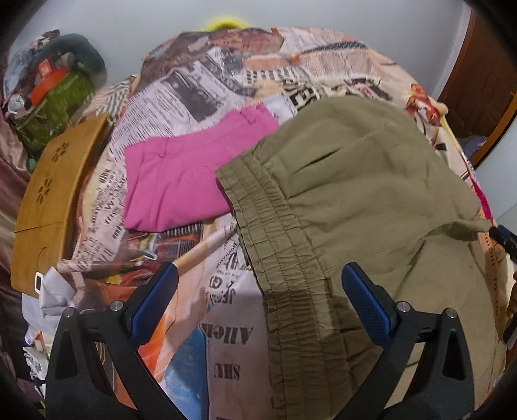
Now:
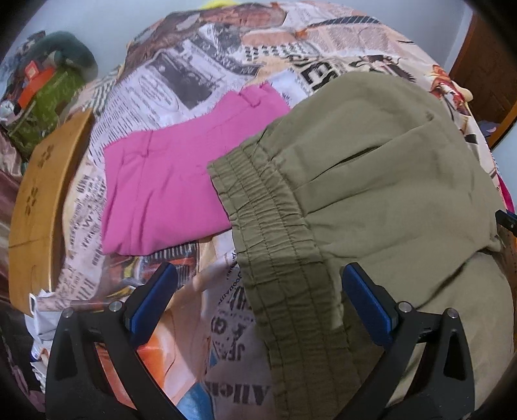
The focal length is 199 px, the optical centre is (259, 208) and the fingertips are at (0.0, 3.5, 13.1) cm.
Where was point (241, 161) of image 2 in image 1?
[240, 167]
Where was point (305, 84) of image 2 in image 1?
[292, 106]
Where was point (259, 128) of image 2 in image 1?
[254, 140]
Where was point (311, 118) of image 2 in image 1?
[292, 134]
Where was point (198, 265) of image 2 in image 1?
[202, 239]
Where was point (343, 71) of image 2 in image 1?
[323, 95]
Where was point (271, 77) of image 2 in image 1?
[265, 99]
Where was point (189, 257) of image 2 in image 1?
[195, 234]
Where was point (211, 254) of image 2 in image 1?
[212, 231]
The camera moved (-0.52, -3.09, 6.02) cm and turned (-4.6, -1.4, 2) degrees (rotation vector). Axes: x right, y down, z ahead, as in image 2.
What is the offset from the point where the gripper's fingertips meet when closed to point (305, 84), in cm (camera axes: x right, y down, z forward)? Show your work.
In image 1: (292, 106)
Lens distortion: too large to triangulate
Depth by eye: about 21.2 cm
Right of the camera: about 5.8 cm
Down from the camera: about -15.6 cm
From the fingertips = (right, down, depth) - fingertips = (5.8, -15.6, 21.2) - (0.0, 3.5, 13.1) = (5.8, -19.1, 8.1) cm
Between the fingers? no
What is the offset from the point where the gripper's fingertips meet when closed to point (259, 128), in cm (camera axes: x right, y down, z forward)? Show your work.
In image 1: (254, 140)
Lens distortion: small
With the camera's turn undone = (254, 140) rotated by (4.6, 1.4, -2) degrees = (256, 122)
Shift in y = 122 - 128 = -6 px, too small to triangulate
Depth by eye: about 19.7 cm
Right of the camera: about 0.0 cm
Down from the camera: about -8.4 cm
From the fingertips = (right, down, depth) - fingertips = (0.0, -8.4, 19.7) - (0.0, 3.5, 13.1) = (0.0, -11.9, 6.6) cm
Between the fingers? no
